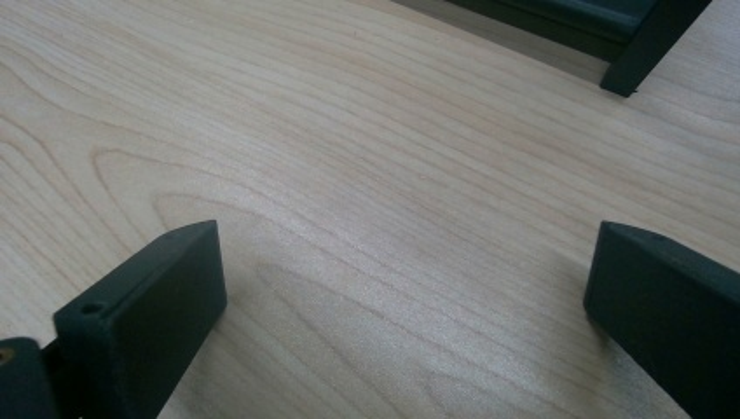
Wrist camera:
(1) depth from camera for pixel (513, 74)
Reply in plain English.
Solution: Its depth is about 8.1 cm.
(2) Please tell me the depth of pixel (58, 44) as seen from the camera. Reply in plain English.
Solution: Roughly 8.7 cm from the viewpoint.
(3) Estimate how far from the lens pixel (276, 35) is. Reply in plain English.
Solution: The depth is 8.7 cm.
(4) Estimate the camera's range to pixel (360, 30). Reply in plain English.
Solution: Approximately 8.8 cm.
